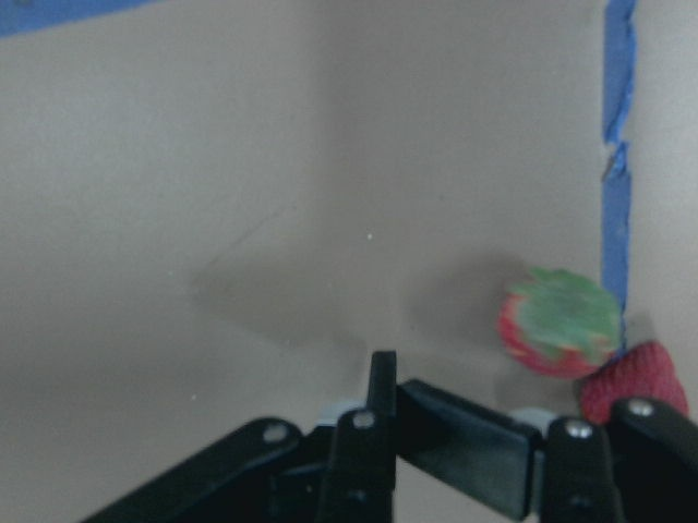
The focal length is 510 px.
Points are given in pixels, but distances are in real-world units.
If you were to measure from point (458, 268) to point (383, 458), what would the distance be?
0.236ft

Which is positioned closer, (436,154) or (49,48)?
(49,48)

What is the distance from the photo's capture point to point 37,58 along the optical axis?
10.8 centimetres

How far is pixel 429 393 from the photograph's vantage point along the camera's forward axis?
0.401 ft

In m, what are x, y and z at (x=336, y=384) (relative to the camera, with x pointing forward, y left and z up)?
(0.154, 0.006, -0.038)

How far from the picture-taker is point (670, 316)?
0.178m

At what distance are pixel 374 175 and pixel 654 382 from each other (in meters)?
0.119

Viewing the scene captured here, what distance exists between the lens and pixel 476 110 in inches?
5.28

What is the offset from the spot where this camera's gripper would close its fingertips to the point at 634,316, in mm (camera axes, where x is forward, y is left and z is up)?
(15, -83, 19)

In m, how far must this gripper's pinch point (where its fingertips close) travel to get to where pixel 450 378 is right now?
0.018

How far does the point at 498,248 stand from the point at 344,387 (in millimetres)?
62

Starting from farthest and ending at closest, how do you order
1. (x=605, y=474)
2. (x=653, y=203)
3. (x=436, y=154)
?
(x=653, y=203) > (x=436, y=154) > (x=605, y=474)

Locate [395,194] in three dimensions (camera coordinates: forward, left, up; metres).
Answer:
(0.136, -0.010, 0.018)

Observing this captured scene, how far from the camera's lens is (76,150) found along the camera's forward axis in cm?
11.3

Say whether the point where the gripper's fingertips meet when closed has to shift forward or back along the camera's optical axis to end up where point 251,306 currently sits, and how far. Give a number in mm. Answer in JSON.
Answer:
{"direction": "back", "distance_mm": 22}

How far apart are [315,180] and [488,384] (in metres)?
0.090

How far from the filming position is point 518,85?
0.440 ft

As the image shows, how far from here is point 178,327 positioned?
0.134 m

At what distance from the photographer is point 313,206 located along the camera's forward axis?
0.132 metres

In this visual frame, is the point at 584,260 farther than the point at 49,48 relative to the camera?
Yes

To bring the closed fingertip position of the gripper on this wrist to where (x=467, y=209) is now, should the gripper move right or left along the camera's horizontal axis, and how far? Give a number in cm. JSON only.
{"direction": "right", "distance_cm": 1.9}

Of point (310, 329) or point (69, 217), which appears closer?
point (69, 217)

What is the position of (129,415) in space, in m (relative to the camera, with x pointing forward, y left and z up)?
(0.141, 0.063, -0.043)

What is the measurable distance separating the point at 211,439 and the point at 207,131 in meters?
0.068

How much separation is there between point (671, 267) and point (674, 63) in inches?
2.59

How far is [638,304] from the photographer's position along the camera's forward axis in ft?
0.565

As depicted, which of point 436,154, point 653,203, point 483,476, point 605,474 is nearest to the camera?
point 605,474
